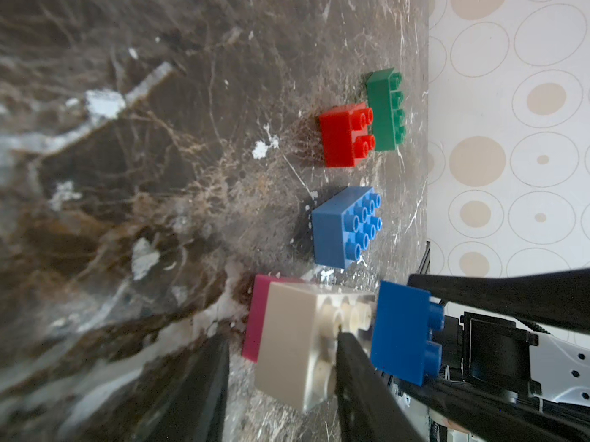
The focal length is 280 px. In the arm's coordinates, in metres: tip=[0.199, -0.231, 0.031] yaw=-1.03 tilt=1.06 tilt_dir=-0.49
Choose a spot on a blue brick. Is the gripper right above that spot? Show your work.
Blue brick: at (406, 354)
Going straight down, the gripper lands at: (279, 349)
Gap right in the image ≈ 0.037 m
Gap up in the image ≈ -0.009 m
Image right, in the arm's axes = (cos(yaw), sin(yaw)) = (cos(-1.03), sin(-1.03)) = (0.515, -0.857)
Image up, in the arm's axes = (-sin(yaw), cos(yaw)) = (0.857, 0.515)
Move = gap right × image right + gap up × image up = 0.037 × (0.515, -0.857) + (-0.009) × (0.857, 0.515) = (0.011, -0.036) m
New position = tip + move = (0.199, -0.231) + (0.011, -0.036) = (0.210, -0.267) m
Length of the move = √(0.011² + (-0.036)²) = 0.038 m
Lined up (within 0.02 m)? 0.038 ≥ 0.02, so no
